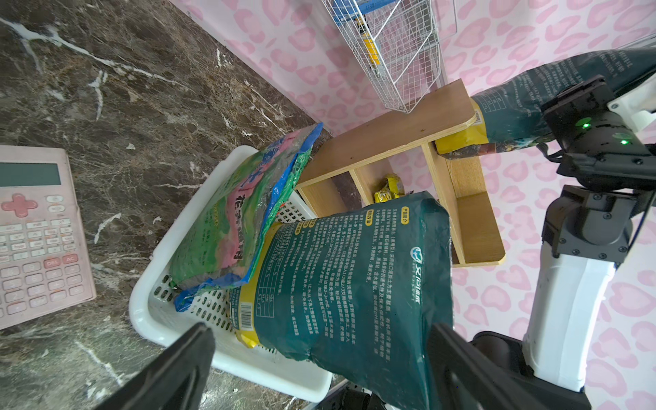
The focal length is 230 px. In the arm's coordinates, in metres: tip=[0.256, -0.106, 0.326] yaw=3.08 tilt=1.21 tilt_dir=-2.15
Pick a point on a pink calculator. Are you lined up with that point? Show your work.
Pink calculator: at (49, 257)
Where the gripper would land, going straight down: (137, 332)
Offset right in the image ≈ -0.071 m
Offset up in the image ≈ 0.065 m
Image right, in the arm's axes = (cos(yaw), sin(yaw)) = (cos(3.08), sin(3.08)) = (-0.998, 0.062)
Image up, in the arm's axes = (-sin(yaw), cos(yaw)) = (-0.062, -0.998)
Move = offset right * image right + offset up * image up = -0.071 * (-0.998, 0.062) + 0.065 * (-0.062, -0.998) = (0.067, -0.069) m
Goal = tip + move = (0.256, -0.106) + (0.067, -0.069) = (0.323, -0.175) m
Length of the move = sqrt(0.067^2 + (-0.069)^2) = 0.096 m
Lined up (within 0.02 m)? 0.096 >= 0.02, so no
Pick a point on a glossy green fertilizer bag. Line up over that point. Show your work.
Glossy green fertilizer bag: at (342, 301)
Where the gripper would land, going straight down: (137, 332)
Offset right in the image ≈ 0.120 m
Offset up in the image ≈ 0.025 m
Image right, in the arm's axes = (cos(yaw), sin(yaw)) = (cos(3.08), sin(3.08)) = (-0.998, 0.062)
Image up, in the arm's axes = (-sin(yaw), cos(yaw)) = (-0.062, -0.998)
Move = offset right * image right + offset up * image up = 0.120 * (-0.998, 0.062) + 0.025 * (-0.062, -0.998) = (-0.121, -0.018) m
Goal = tip + move = (0.256, -0.106) + (-0.121, -0.018) = (0.135, -0.124) m
Length of the move = sqrt((-0.121)^2 + (-0.018)^2) = 0.122 m
Already lined up (within 0.02 m)? 0.122 >= 0.02, so no
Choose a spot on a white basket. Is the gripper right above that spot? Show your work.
White basket: at (258, 365)
Where the gripper would land, going straight down: (137, 332)
Offset right in the image ≈ 0.157 m
Offset up in the image ≈ -0.036 m
Image right, in the arm's axes = (cos(yaw), sin(yaw)) = (cos(3.08), sin(3.08)) = (-0.998, 0.062)
Image up, in the arm's axes = (-sin(yaw), cos(yaw)) = (-0.062, -0.998)
Move = offset right * image right + offset up * image up = 0.157 * (-0.998, 0.062) + (-0.036) * (-0.062, -0.998) = (-0.154, 0.046) m
Goal = tip + move = (0.256, -0.106) + (-0.154, 0.046) = (0.102, -0.060) m
Length of the move = sqrt((-0.154)^2 + 0.046^2) = 0.161 m
Lined up (within 0.02 m)? 0.161 >= 0.02, so no
